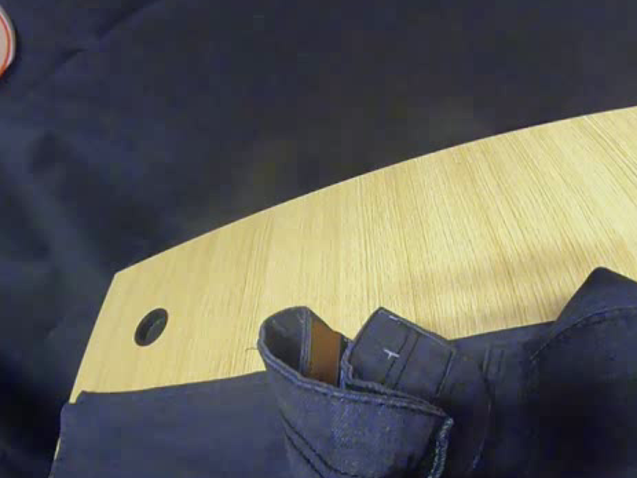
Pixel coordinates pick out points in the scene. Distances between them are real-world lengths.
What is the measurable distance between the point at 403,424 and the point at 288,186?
1.549 feet

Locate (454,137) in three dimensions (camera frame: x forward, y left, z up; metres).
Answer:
(0.476, -0.151, 0.136)

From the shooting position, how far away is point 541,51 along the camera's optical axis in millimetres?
366

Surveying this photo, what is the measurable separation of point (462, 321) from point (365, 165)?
0.906 ft

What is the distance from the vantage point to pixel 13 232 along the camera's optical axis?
628mm

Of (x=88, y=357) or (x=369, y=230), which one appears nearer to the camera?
(x=369, y=230)

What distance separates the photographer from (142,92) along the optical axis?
1.457 feet

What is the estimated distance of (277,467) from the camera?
27.7 centimetres

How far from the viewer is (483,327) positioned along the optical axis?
298 millimetres

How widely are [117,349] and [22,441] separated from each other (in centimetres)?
53.1

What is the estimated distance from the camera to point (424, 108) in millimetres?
447

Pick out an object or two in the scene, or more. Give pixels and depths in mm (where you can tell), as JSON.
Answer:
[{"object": "tabletop", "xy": [562, 196], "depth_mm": 363}, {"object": "bunched waistband", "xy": [355, 430], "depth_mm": 110}, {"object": "jeans", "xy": [630, 430]}]

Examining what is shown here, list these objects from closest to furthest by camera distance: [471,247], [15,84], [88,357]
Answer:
[471,247]
[15,84]
[88,357]

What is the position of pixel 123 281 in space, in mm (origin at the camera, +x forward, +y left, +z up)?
(667, 317, -67)

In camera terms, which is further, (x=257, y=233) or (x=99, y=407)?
(x=257, y=233)

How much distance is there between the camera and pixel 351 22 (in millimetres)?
369

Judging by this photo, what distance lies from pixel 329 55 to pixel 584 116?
0.293 meters

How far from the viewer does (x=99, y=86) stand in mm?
434
